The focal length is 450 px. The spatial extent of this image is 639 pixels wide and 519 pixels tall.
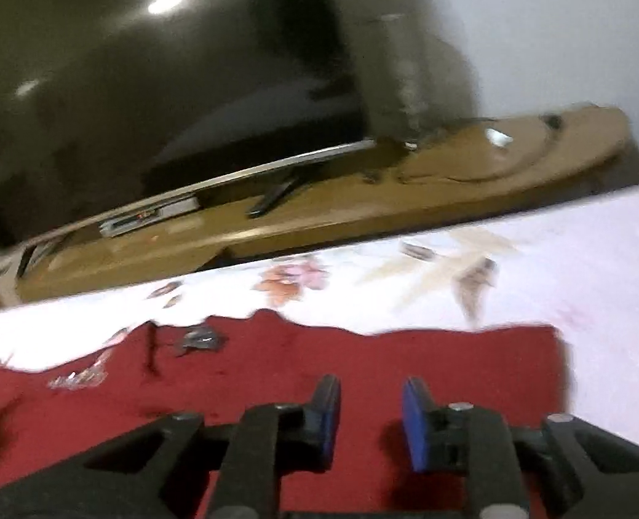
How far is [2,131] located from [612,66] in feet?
4.790

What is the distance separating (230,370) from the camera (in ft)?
0.875

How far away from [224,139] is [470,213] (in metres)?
0.474

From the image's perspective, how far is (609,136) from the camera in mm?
669

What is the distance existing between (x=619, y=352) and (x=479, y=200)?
17.24 inches

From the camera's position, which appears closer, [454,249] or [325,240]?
[454,249]

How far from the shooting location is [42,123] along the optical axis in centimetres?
89.1

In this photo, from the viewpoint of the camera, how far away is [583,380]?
185mm

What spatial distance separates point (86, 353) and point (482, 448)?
37.9 centimetres

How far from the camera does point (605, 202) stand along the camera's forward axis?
32.0 centimetres

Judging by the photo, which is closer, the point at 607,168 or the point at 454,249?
the point at 454,249

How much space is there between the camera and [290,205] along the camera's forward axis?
787 mm

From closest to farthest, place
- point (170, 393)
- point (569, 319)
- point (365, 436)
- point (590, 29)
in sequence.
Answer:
point (365, 436) < point (569, 319) < point (170, 393) < point (590, 29)

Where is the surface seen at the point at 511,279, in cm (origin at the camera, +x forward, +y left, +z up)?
(27.2, -12.2, -1.2)

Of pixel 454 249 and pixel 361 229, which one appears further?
pixel 361 229

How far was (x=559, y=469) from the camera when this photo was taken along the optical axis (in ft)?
0.221

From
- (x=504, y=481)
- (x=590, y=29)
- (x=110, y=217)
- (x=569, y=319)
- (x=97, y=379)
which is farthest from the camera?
(x=110, y=217)

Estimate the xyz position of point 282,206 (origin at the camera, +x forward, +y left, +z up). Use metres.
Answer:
(0.790, 0.065, 0.091)

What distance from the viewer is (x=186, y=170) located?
87.6 cm

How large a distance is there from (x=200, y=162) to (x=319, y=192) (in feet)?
0.831

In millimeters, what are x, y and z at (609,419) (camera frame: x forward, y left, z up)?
(160, -124, -70)

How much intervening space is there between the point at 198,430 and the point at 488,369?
6.00 inches

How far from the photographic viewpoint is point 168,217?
0.956m
